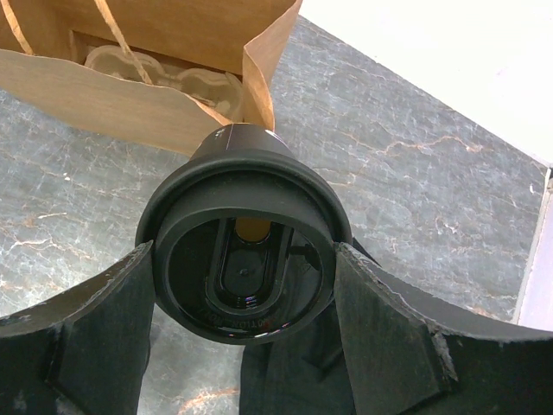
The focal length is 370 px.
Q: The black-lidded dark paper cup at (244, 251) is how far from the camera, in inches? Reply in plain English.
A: The depth of the black-lidded dark paper cup at (244, 251) is 5.7 in.
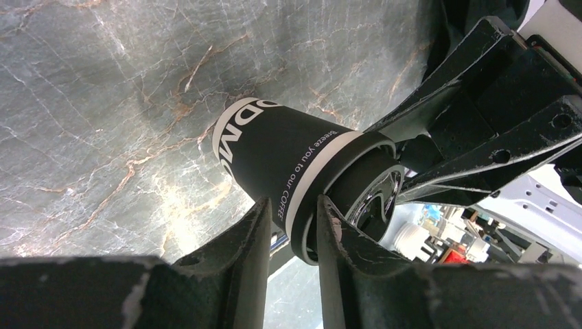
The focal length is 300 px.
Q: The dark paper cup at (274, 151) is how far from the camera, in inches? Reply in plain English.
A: The depth of the dark paper cup at (274, 151) is 6.9 in.
